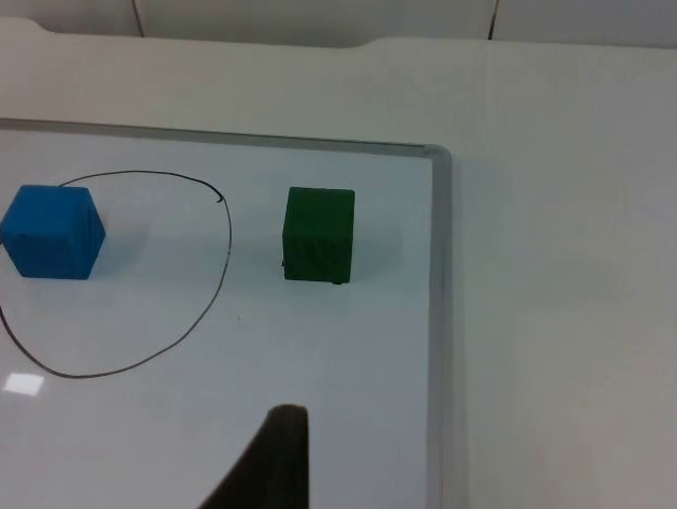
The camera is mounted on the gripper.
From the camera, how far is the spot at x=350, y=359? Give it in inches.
Approximately 17.3 inches

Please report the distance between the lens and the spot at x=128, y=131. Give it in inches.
Approximately 24.1 inches

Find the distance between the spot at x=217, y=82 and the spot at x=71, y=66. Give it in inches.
Approximately 6.2 inches

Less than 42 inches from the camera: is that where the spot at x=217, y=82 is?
Yes

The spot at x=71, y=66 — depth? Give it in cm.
Approximately 69.4 centimeters

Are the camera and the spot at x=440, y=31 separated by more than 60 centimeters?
Yes

